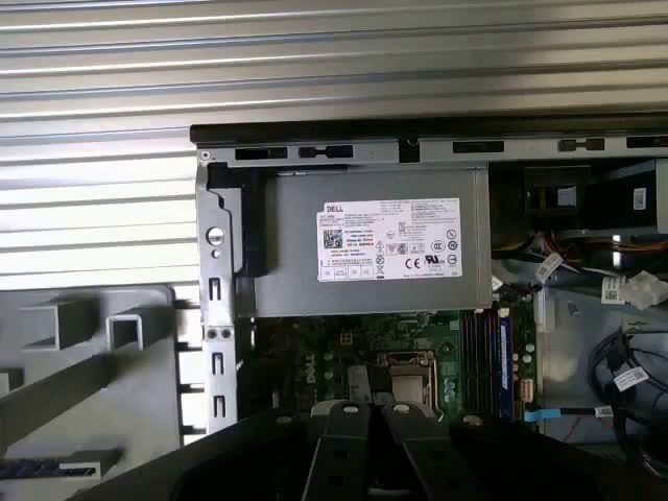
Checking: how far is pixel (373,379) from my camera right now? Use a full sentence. The camera sees pixel (373,379) at a depth of 15.4 centimetres.
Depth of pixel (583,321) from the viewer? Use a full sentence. The estimated depth of pixel (583,321) from the camera is 38.4 centimetres.
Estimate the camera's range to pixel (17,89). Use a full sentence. The z-distance from the camera to pixel (17,89) is 37.7 centimetres.
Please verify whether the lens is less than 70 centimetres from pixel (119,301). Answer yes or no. yes
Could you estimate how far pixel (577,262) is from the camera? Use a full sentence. Measured from the camera, pixel (577,262) is 34.8 centimetres away.
